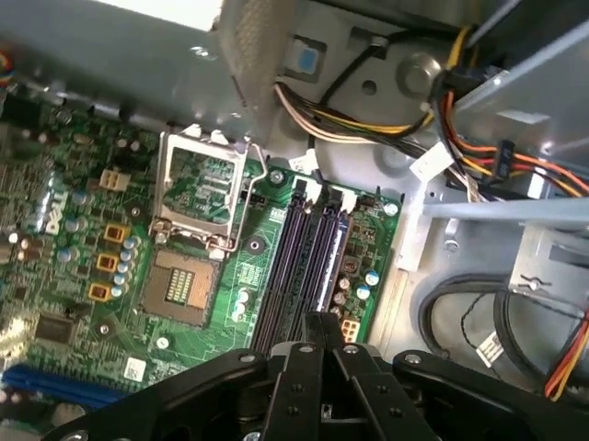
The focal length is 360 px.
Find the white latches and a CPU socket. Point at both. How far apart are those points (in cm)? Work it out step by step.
White latches: pixel (341, 196), depth ~ 20.5 cm
CPU socket: pixel (185, 287), depth ~ 22.2 cm
Gap in the image plane ~ 10.8 cm
Depth gap = 22.2 - 20.5 = 1.7 cm
Straight-line distance = sqrt(gap in the image plane**2 + depth gap**2) = sqrt(10.8**2 + 1.7**2) = 10.9 cm
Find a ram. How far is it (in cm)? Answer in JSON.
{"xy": [334, 262], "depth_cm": 20.9}
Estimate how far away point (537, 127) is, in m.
0.17
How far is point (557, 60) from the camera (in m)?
0.12
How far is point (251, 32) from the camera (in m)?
0.11
